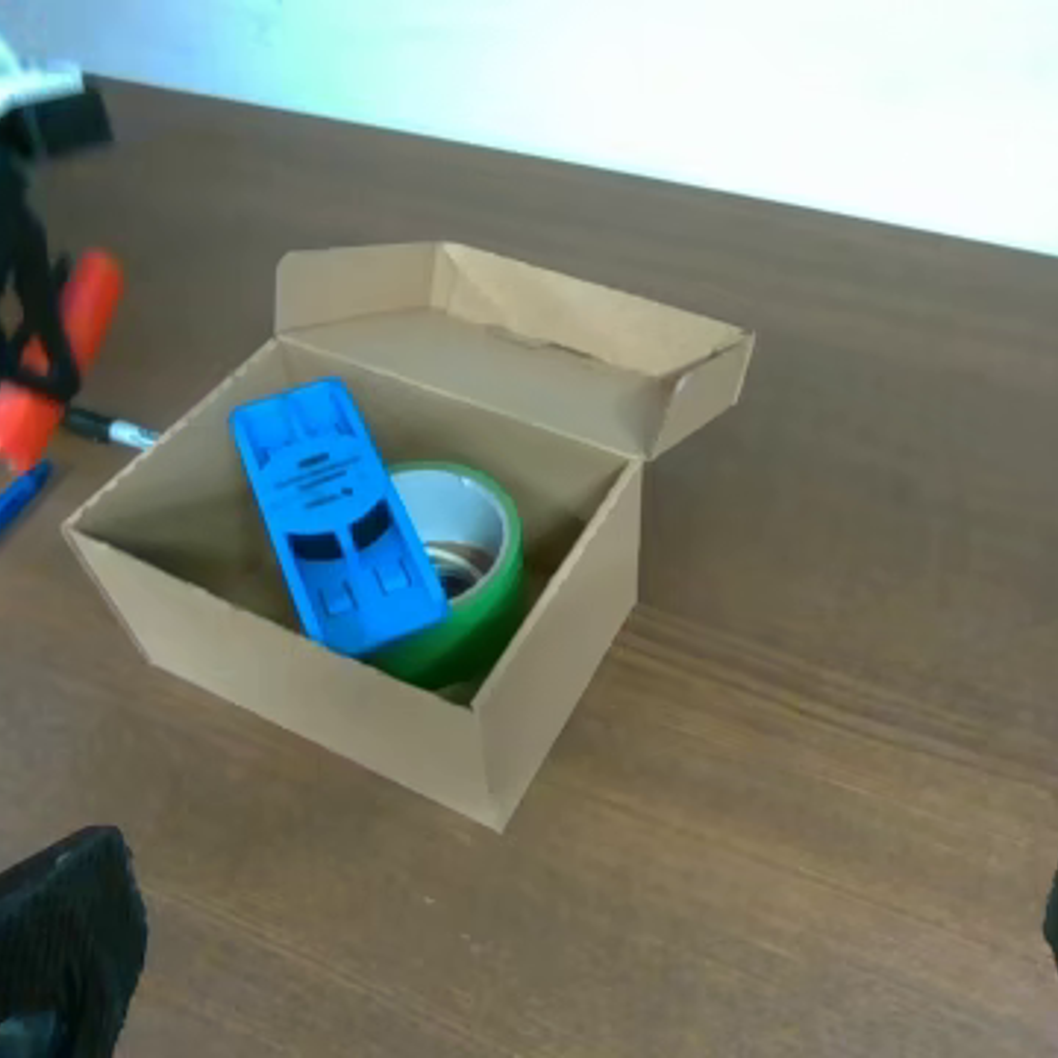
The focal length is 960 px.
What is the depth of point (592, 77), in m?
0.707
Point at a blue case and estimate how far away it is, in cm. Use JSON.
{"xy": [354, 559], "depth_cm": 37.5}
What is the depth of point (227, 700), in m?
0.439
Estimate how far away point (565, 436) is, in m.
0.408
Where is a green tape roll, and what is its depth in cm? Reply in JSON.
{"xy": [465, 515], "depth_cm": 43.0}
